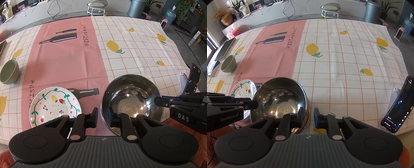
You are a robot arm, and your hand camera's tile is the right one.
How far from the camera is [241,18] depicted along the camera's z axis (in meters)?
1.246

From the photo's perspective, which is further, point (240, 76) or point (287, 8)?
point (287, 8)

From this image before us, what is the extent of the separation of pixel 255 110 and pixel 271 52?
0.296 meters

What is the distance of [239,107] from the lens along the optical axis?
0.111 metres

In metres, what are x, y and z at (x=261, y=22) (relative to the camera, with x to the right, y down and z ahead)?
(-0.937, -1.277, 1.435)

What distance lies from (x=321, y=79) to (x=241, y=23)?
224.8 cm

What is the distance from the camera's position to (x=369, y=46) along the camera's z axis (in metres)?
0.339

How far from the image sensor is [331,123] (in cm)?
7.7

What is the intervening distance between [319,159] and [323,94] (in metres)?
0.239

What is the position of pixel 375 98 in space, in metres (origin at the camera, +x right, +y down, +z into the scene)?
(0.206, 0.035, 0.247)

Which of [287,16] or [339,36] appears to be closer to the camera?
[339,36]

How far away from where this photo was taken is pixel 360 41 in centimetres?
35.7

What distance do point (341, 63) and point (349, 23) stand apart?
0.329m

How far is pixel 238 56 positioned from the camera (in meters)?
0.418

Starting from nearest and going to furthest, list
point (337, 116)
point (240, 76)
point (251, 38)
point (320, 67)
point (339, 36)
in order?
point (337, 116)
point (320, 67)
point (240, 76)
point (339, 36)
point (251, 38)

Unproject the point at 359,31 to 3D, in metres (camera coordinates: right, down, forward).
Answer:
(0.261, -0.284, 0.391)

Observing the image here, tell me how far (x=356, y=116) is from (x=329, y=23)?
48.0 centimetres

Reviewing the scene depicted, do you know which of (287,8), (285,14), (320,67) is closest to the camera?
(320,67)

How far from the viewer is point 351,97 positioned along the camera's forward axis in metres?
0.260

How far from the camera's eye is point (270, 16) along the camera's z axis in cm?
133.0

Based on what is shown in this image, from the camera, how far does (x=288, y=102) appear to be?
0.181 m

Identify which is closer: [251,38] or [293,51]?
[293,51]

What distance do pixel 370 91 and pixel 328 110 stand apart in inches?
5.91
